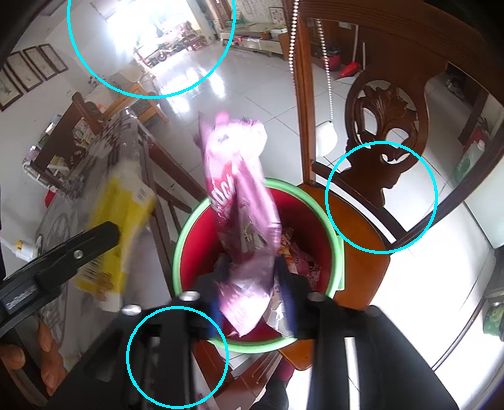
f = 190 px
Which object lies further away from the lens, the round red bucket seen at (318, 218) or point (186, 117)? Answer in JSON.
{"value": "point (186, 117)"}
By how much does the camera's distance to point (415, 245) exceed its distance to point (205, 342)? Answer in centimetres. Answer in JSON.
{"value_cm": 45.2}
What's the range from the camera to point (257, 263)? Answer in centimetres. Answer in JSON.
{"value_cm": 10.3}
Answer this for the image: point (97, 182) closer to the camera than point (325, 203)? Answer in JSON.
{"value": true}
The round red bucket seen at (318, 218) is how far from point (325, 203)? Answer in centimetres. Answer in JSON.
{"value_cm": 29.1}
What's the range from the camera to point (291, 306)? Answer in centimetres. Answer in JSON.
{"value_cm": 7.1}
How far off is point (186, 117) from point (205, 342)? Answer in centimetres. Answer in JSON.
{"value_cm": 196.1}
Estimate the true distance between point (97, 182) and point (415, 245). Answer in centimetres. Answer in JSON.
{"value_cm": 126.6}
